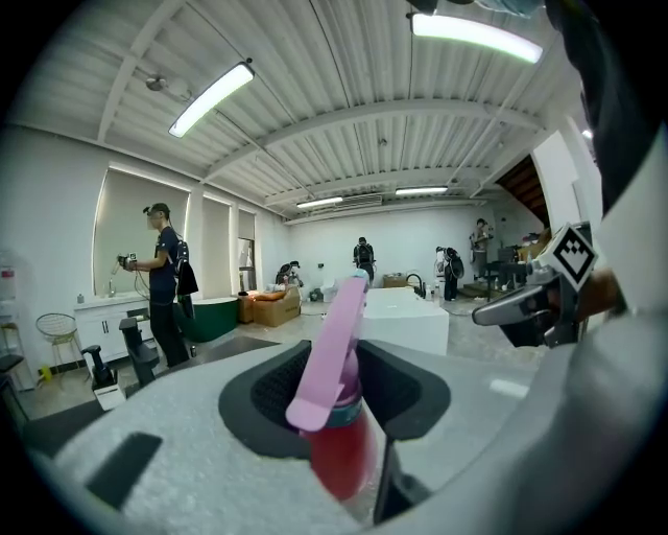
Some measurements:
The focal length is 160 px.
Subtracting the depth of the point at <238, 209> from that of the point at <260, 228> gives 0.68m.
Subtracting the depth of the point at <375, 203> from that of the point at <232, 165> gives -1.95m.
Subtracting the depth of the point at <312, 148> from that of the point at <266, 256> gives 2.00m.
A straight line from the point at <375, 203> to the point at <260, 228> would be 3.20m long.
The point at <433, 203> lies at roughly 3.88m from the camera.
